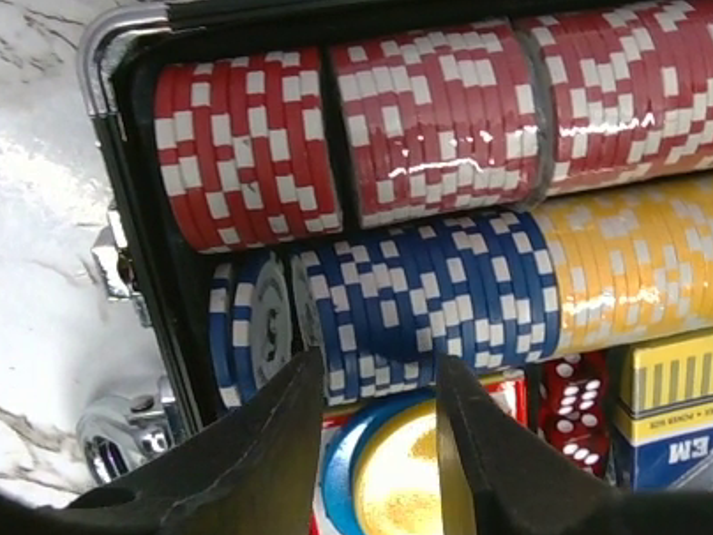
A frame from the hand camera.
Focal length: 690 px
The range from the camera to the surface at x=82, y=278 is 7.3 in.
Seen from the camera, the surface at x=295, y=348 lies further off than the surface at x=316, y=108 by about 1.1 in.
Comparing how far the surface at x=495, y=186 and the surface at x=281, y=433 are from the camera, the nearer is the surface at x=281, y=433.
In camera coordinates, the surface at x=233, y=173 has a depth of 5.2 in.
Looking through the camera, the surface at x=251, y=454 is about 3.5 in away.
